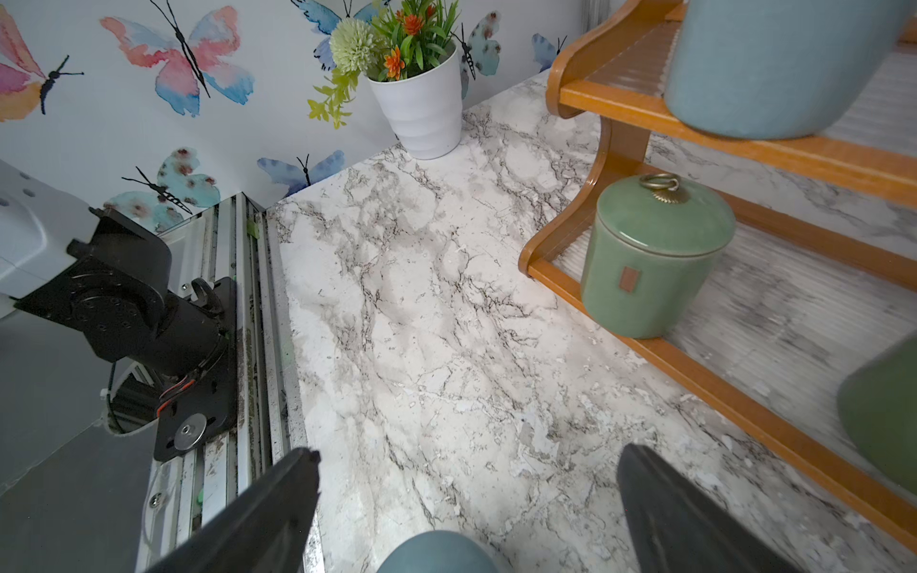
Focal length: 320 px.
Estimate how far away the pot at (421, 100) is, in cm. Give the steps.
True size ~ 10.9 cm
Edges: (417, 75), (449, 151)
Size in the image = sqrt((449 - 417)**2 + (151 - 75)**2) = 82 px
Depth = focal length * true size / size in the image = 320 * 10.9 / 82 = 42.5 cm
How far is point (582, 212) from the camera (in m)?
0.315
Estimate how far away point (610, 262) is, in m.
0.212
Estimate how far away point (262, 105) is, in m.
0.490
